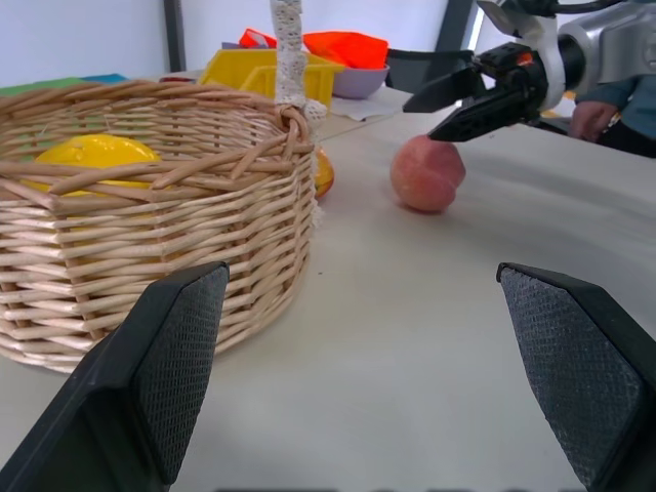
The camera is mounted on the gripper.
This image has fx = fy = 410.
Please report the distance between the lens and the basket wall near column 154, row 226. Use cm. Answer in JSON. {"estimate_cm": 14.9}
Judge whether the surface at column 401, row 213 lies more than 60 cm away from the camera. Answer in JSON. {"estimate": false}
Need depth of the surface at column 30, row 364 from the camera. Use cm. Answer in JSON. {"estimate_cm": 17.4}
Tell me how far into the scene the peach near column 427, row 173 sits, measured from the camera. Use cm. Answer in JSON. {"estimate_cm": 34.1}
